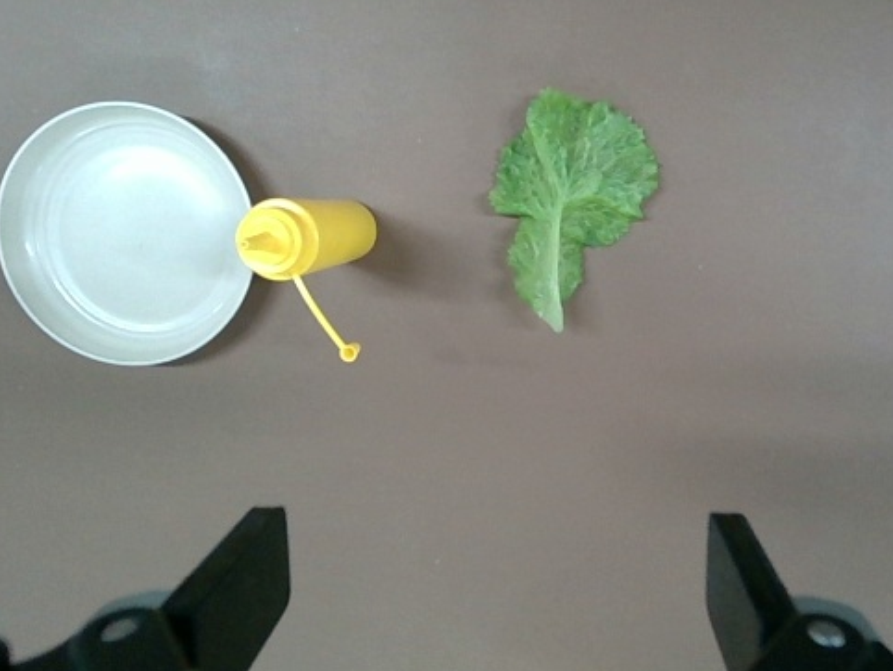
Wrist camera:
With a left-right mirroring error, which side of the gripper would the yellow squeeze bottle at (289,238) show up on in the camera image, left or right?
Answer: right
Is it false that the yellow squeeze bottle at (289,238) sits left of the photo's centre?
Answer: no
